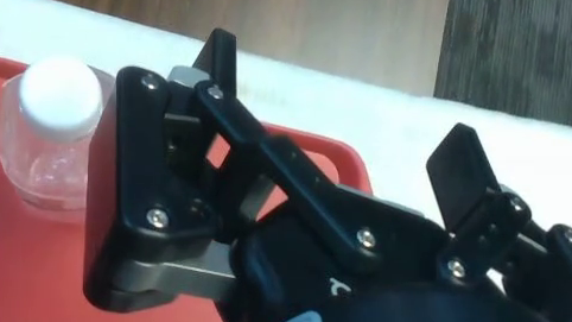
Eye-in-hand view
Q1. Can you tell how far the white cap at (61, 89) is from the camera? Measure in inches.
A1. 11.3 in from the camera.

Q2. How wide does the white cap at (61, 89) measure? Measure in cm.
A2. Looks like 3.2 cm.

